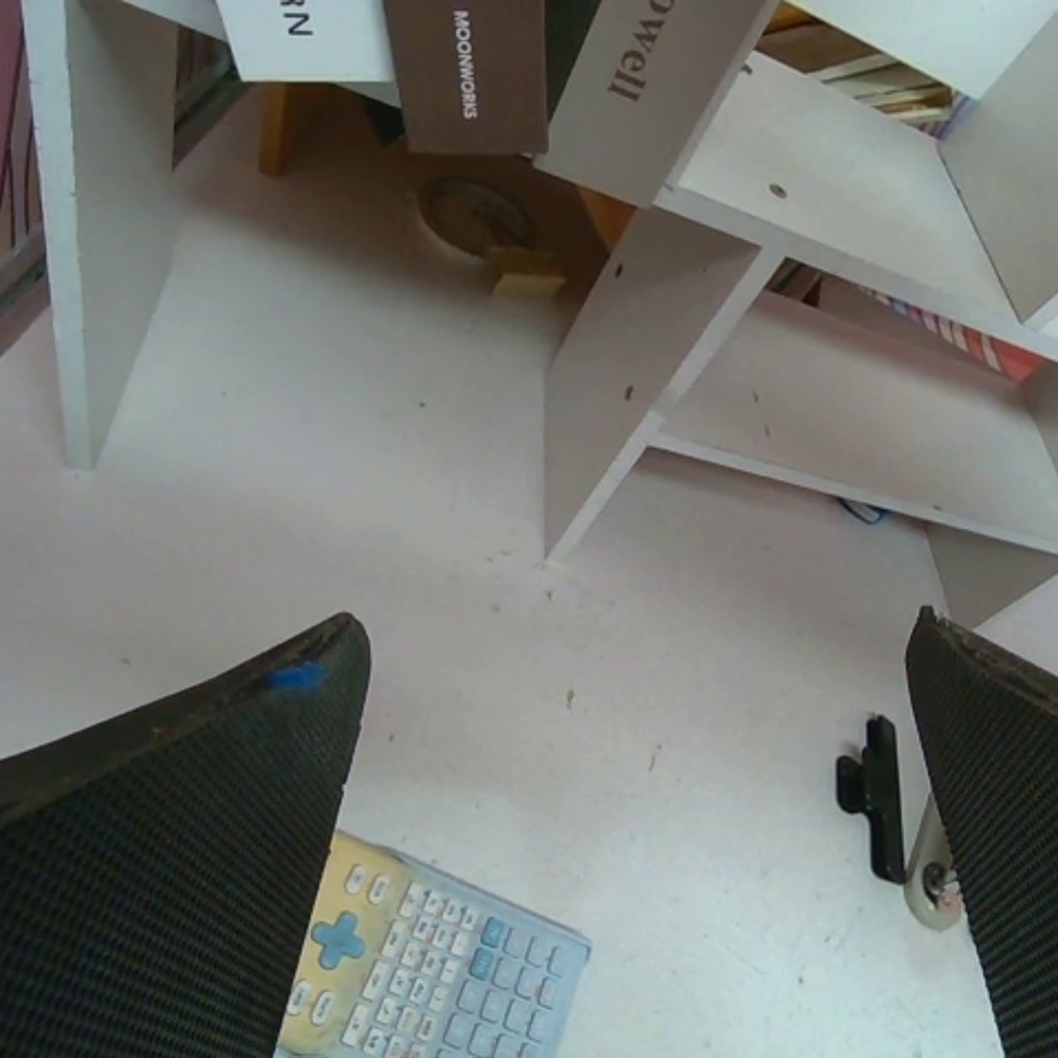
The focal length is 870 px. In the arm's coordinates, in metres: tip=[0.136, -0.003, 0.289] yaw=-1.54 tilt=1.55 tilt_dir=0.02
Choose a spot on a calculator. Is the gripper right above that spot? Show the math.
Calculator: at (417, 964)
Spot straight below the gripper: (349, 954)
Offset right in the image ≈ 0.028 m
Offset up in the image ≈ -0.001 m
Image right, in the arm's axes = (cos(yaw), sin(yaw)) = (cos(-1.54), sin(-1.54)) = (0.031, -1.000)
Image up, in the arm's axes = (-sin(yaw), cos(yaw)) = (1.000, 0.031)
Move = offset right × image right + offset up × image up = 0.028 × (0.031, -1.000) + (-0.001) × (1.000, 0.031) = (0.000, -0.028) m
New position = tip + move = (0.136, -0.003) + (0.000, -0.028) = (0.136, -0.031) m
Length of the move = √(0.000² + (-0.028)²) = 0.028 m
Lined up (within 0.02 m)? 0.028 ≥ 0.02, so no
